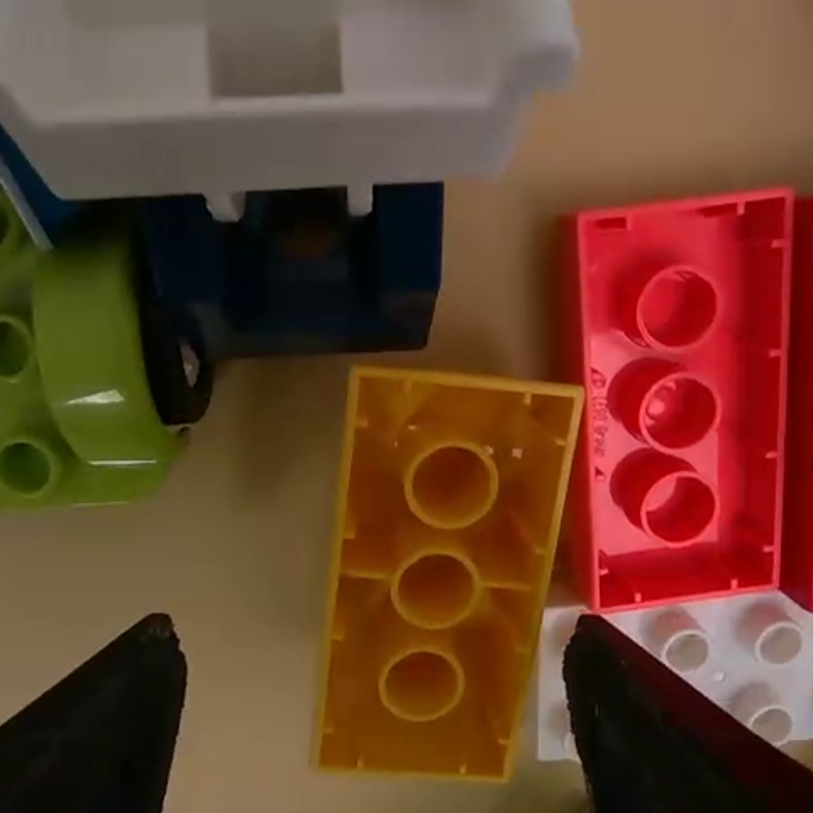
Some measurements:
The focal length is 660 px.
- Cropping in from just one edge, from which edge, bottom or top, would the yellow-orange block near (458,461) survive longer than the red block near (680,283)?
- top
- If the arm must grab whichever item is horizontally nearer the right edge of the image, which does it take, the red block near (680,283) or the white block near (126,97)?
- the red block
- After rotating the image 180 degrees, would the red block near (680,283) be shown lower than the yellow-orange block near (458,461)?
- yes
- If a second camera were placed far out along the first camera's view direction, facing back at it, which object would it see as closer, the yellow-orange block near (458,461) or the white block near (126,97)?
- the yellow-orange block
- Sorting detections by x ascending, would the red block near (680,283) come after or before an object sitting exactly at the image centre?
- after
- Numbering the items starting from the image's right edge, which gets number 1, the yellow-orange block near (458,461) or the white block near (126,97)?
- the yellow-orange block
